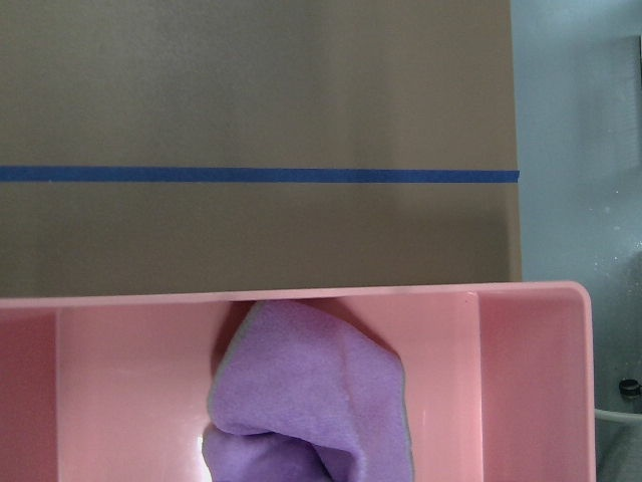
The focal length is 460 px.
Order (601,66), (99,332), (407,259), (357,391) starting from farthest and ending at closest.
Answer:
(601,66)
(407,259)
(99,332)
(357,391)

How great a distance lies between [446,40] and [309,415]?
0.957ft

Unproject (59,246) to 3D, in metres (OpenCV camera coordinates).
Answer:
(-0.169, 0.005, 0.299)

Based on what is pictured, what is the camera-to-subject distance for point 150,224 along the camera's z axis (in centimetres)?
31.1

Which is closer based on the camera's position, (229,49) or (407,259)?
(229,49)

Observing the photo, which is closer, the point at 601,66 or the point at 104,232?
the point at 104,232

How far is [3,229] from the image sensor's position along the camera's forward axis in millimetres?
292

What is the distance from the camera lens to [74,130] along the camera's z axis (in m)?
0.302

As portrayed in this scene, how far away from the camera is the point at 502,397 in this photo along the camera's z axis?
33.8cm

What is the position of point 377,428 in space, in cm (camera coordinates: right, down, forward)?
(3.4, 11.7, 28.7)

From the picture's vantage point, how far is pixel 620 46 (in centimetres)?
122.6

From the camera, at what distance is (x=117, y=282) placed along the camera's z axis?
30.6 centimetres

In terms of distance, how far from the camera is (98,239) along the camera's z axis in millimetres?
304

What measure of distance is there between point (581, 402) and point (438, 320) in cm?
10.8

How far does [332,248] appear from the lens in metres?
0.338

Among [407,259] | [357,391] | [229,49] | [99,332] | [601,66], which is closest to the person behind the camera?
[357,391]

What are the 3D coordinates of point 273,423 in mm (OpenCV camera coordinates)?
(-27, 103, 260)

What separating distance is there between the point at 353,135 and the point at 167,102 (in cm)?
13.2

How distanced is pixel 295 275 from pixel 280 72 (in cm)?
14.5

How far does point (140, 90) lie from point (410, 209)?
8.18 inches

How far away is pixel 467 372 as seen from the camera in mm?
357

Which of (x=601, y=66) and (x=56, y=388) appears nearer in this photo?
(x=56, y=388)

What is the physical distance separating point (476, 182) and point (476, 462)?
0.709ft
